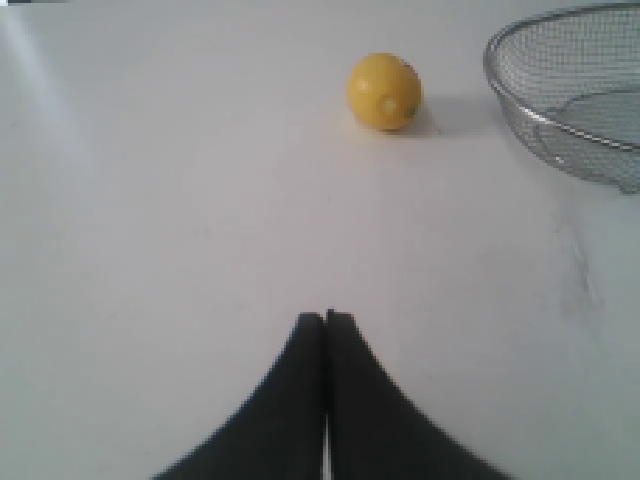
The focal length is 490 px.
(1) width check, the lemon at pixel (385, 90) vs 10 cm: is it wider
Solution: No
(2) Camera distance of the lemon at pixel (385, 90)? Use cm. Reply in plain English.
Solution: The z-distance from the camera to the lemon at pixel (385, 90) is 36.2 cm.
